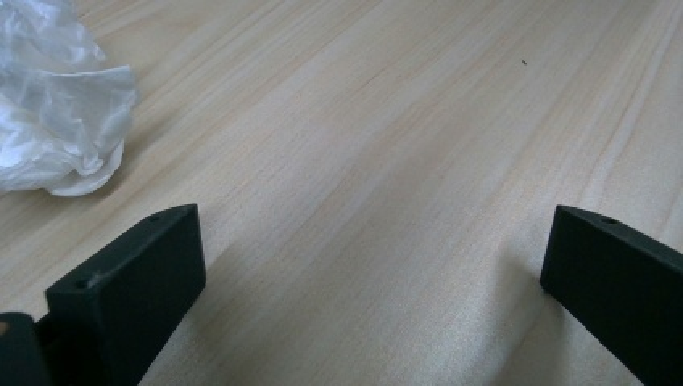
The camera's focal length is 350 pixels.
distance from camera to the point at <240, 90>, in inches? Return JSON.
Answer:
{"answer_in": 5.1}
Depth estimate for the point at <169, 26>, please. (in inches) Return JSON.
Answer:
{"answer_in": 5.7}
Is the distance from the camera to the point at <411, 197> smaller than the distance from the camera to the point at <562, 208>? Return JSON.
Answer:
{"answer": false}
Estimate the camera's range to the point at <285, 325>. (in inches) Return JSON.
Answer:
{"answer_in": 3.7}
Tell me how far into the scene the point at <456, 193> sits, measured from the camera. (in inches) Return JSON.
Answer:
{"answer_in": 4.4}
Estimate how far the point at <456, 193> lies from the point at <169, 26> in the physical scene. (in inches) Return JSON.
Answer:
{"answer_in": 5.3}
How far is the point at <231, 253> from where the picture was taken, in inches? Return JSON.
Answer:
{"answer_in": 4.0}
